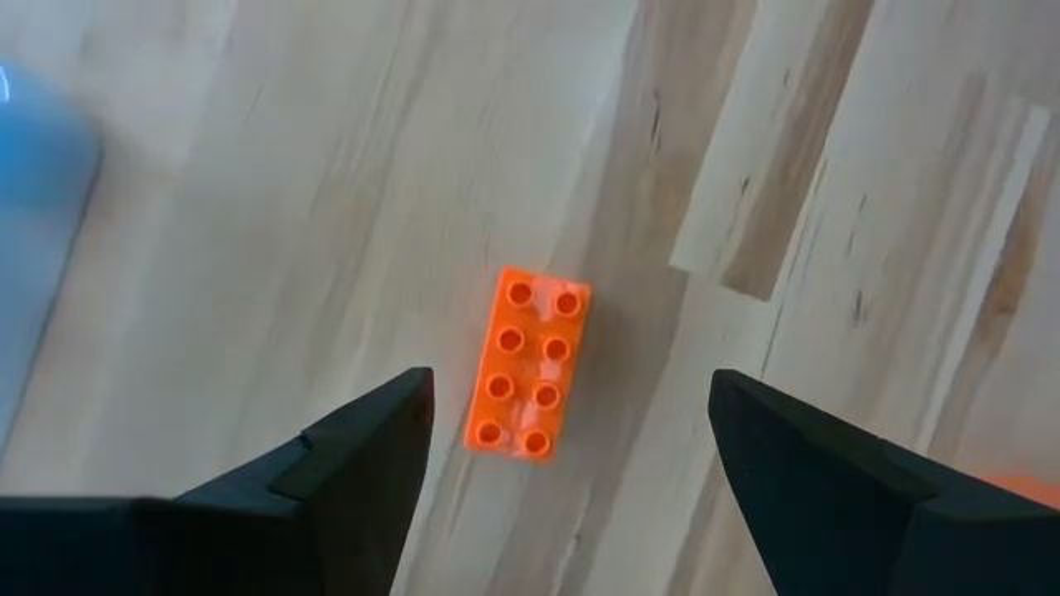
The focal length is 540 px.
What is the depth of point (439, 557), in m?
0.209
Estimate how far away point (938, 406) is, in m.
0.225
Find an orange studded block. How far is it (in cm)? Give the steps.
Pixel: (529, 365)
Edge pixels: (507, 453), (547, 276)
Size in pixels = √((547 - 507)² + (453 - 276)²) = 181 px
Real size ≈ 6.3 cm
Depth = focal length × real size / size in pixels = 540 × 6.3 / 181 = 18.8 cm
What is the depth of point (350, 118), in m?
0.195
